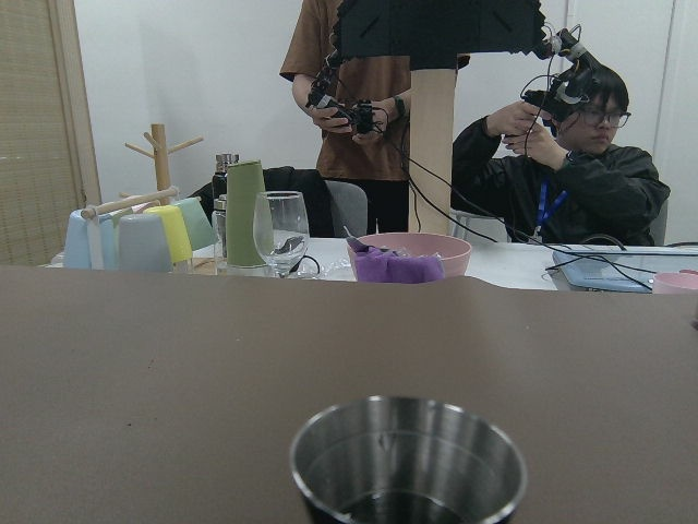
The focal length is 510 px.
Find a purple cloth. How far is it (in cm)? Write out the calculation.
Pixel: (376, 266)
Edges: (354, 263), (441, 267)
Span in the image = sqrt((441 - 354)**2 + (267 - 263)**2) = 87 px
Real span ~ 12.4 cm
Distance = focal length * real span / span in the image = 510 * 12.4 / 87 = 72.7 cm
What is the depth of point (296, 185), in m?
1.399
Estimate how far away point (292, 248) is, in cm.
68.1
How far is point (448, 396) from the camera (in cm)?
34.8
